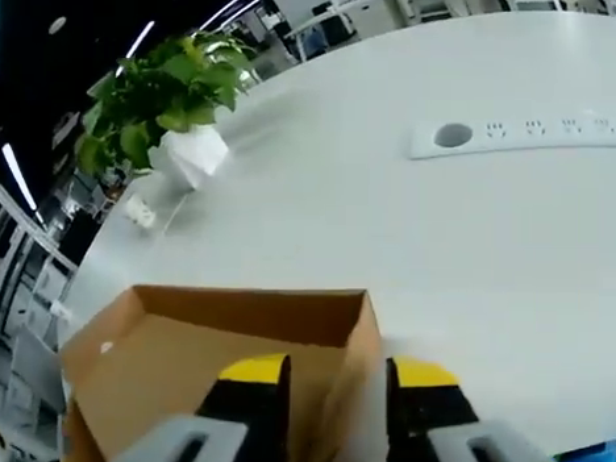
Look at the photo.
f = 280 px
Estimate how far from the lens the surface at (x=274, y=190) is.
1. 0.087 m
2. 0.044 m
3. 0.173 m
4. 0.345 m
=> 4. 0.345 m
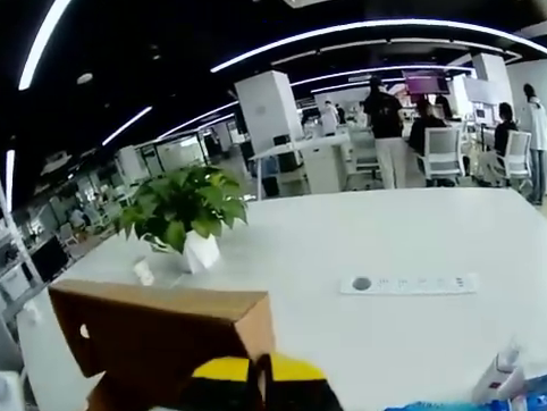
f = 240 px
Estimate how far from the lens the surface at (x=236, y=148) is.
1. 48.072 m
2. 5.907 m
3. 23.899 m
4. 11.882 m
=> 2. 5.907 m
